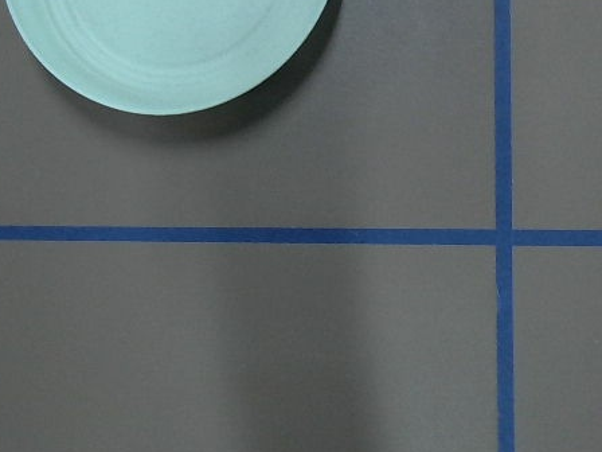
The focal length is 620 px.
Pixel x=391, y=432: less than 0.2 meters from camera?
no
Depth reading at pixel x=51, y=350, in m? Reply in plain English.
Pixel x=51, y=350 lies at roughly 0.434 meters from the camera.
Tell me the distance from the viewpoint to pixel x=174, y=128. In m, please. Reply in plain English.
Pixel x=174, y=128 has a depth from the camera of 0.419 meters.
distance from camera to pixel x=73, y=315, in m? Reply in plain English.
The range from the camera to pixel x=73, y=315 is 0.431 meters.
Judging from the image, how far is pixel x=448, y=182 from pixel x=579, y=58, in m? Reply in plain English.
Pixel x=448, y=182 and pixel x=579, y=58 sit about 0.112 meters from each other.
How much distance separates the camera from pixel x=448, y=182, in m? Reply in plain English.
The scene depth at pixel x=448, y=182 is 0.395 meters.
